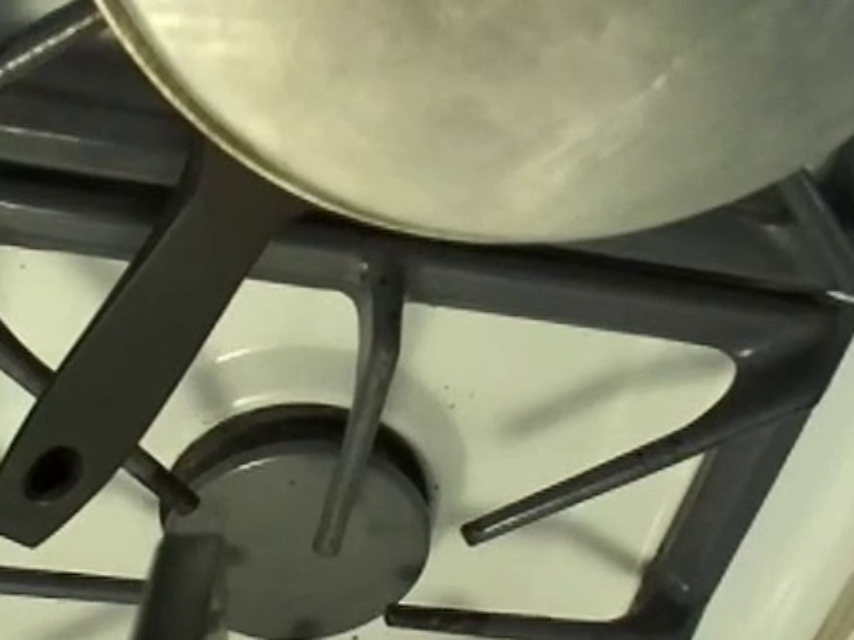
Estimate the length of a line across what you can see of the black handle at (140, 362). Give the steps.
Physical span: about 2.1 cm
Opposite edges: (87, 327), (174, 385)
Span in pixels = sqrt((174 - 87)^2 + (385 - 327)^2) = 105 px
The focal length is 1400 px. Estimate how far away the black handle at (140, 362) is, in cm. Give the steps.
Distance = focal length * physical span / span in pixels = 1400 * 2.1 / 105 = 28.0 cm
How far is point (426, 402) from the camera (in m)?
0.394
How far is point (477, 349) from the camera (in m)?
0.384
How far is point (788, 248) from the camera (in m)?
0.363
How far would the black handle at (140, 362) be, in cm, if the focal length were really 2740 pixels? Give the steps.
Distance = focal length * physical span / span in pixels = 2740 * 2.1 / 105 = 54.8 cm
